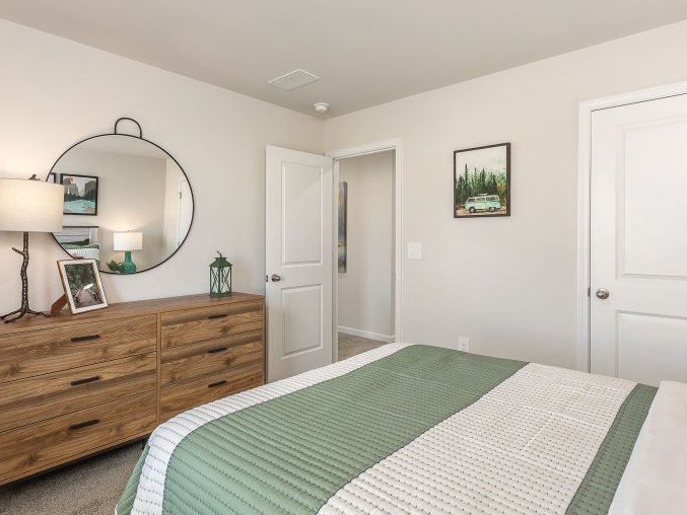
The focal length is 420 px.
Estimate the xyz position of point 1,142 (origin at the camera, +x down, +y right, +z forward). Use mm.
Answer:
(-619, -1821, 2303)

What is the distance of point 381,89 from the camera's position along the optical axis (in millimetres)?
3174

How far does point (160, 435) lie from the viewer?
50.0 inches

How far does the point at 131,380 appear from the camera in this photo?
2366mm

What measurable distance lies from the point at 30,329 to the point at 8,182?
718 millimetres

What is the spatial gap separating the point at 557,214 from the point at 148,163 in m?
2.70

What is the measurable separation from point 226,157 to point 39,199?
1.39 m

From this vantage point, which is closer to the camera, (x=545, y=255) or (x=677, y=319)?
(x=677, y=319)

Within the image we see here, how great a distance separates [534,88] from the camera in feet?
8.72

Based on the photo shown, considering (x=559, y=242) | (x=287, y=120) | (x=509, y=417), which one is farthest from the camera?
(x=287, y=120)

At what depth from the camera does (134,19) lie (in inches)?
88.1

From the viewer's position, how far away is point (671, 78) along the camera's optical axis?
85.0 inches

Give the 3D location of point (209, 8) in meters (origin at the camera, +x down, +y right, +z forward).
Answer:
(-1.26, -0.67, 2.11)

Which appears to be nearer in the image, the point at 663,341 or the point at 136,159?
the point at 663,341

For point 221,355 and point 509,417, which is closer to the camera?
point 509,417

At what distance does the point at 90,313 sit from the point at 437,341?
2313mm

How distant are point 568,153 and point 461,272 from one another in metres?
1.08

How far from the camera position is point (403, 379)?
1.63 metres

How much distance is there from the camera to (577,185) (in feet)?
8.17

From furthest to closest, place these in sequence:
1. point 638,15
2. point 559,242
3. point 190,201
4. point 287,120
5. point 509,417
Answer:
point 287,120, point 190,201, point 559,242, point 638,15, point 509,417

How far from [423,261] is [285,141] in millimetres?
1611

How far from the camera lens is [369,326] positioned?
17.0ft

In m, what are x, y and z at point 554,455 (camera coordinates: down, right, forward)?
(0.50, 0.54, 1.06)
